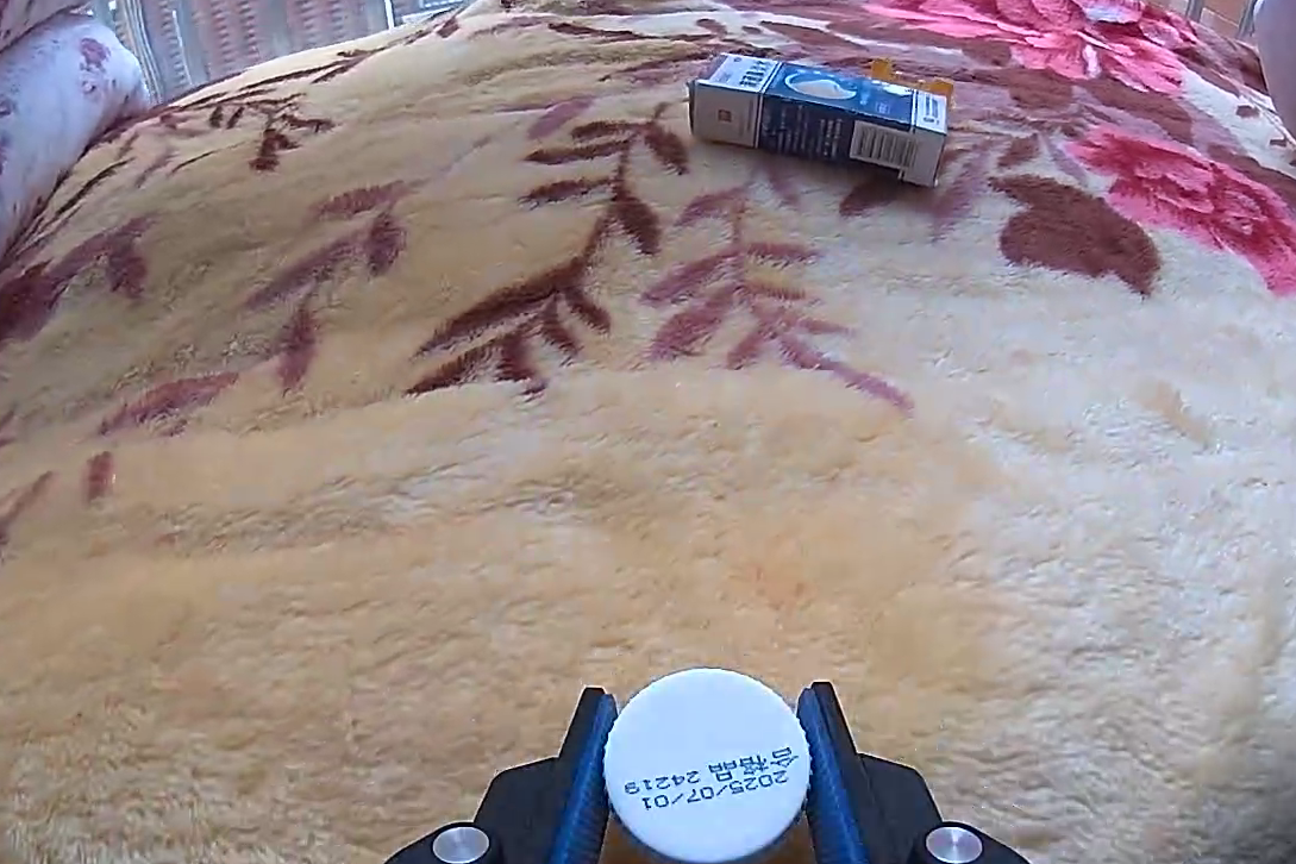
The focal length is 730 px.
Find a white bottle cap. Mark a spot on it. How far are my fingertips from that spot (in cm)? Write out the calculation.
Where the fingertips would meet: pixel (710, 726), depth ≈ 13.1 cm
White bottle cap: pixel (707, 764), depth ≈ 9.9 cm
Forward = object depth - fingertip depth = 9.9 - 13.1 = -3.2 cm
Right of the fingertips ≈ 0.0 cm
Down from the fingertips ≈ -0.3 cm
Distance = √(forward² + right² + down²) = √((-3.2)² + 0.0² + (-0.3)²) = 3.2 cm
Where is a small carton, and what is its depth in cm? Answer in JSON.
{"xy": [816, 119], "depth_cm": 28.3}
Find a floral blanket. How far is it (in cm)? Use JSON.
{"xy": [469, 536], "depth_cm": 15.6}
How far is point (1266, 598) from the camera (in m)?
0.144
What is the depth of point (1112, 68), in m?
0.459
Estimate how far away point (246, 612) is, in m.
0.137
